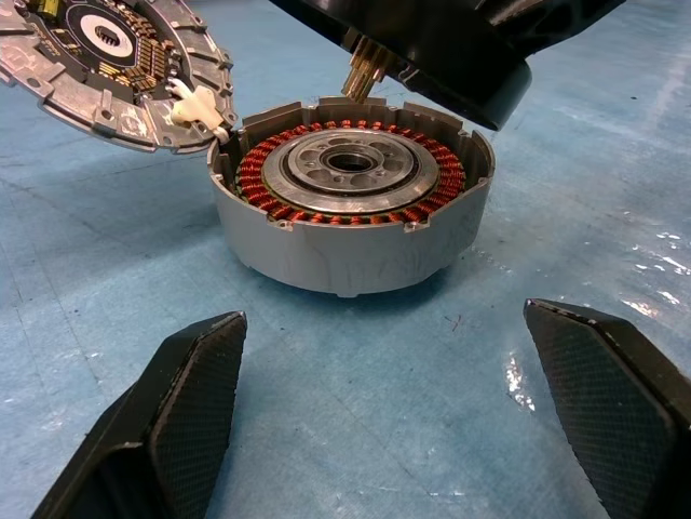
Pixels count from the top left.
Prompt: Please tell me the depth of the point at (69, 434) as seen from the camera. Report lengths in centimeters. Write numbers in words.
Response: ten centimetres

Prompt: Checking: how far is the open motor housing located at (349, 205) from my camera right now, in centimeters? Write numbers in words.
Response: thirteen centimetres

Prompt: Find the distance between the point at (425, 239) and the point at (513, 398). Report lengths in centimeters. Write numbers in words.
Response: five centimetres

